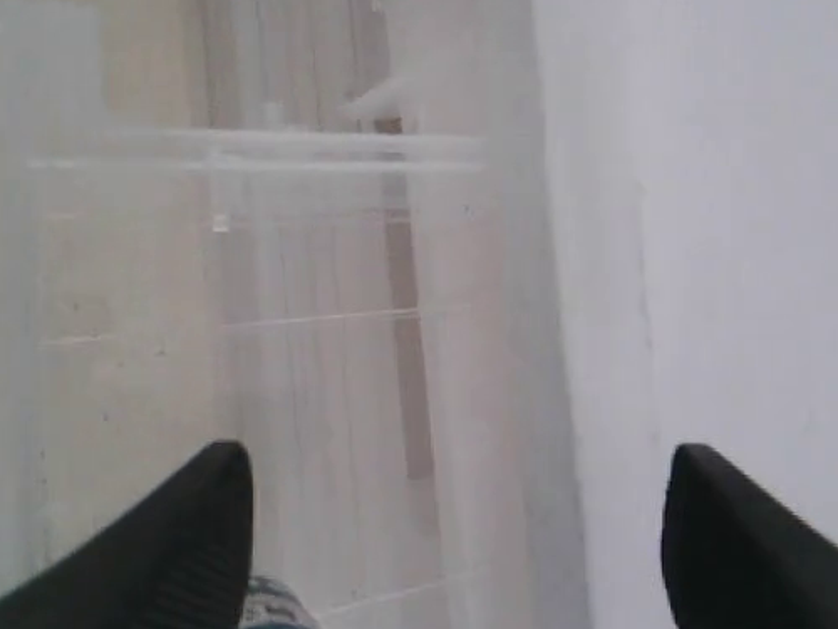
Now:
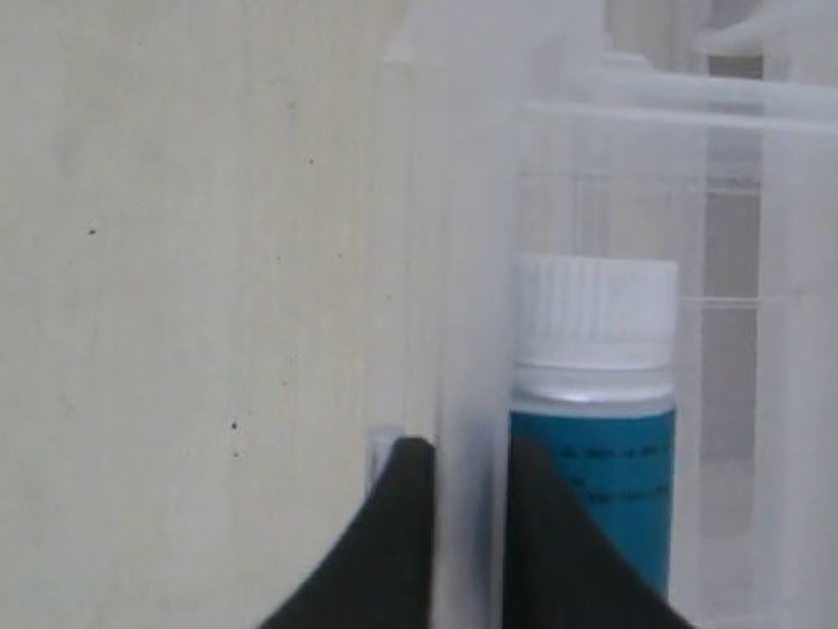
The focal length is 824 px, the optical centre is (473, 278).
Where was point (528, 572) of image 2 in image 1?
on the gripper
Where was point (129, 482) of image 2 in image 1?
out of view
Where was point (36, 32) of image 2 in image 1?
out of view
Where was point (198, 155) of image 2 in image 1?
out of view
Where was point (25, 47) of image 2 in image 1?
out of view
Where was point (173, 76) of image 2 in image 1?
out of view
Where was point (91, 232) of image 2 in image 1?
out of view
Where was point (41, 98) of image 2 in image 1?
out of view
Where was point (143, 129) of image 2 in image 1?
out of view
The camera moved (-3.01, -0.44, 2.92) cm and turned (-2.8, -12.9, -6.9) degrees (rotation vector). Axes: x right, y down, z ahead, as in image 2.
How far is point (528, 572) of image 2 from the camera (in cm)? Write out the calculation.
Match in image 1: it moves with the camera, so can't triangulate
Estimated depth ≈ 8.3 cm
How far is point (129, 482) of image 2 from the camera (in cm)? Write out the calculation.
Match in image 1: out of view, so can't triangulate
Estimated depth ≈ 29.3 cm
